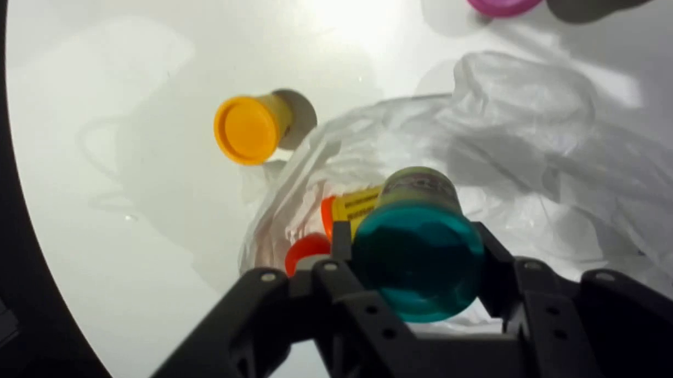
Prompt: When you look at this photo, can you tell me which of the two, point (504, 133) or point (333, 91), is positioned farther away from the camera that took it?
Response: Point (333, 91)

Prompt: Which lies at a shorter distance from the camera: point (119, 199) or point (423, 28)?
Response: Point (423, 28)

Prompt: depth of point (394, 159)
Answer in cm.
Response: About 30.7 centimetres

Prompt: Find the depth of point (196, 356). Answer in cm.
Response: About 8.7 centimetres

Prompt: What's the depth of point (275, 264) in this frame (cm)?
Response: About 36.1 centimetres

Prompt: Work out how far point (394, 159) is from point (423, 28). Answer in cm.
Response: About 9.5 centimetres

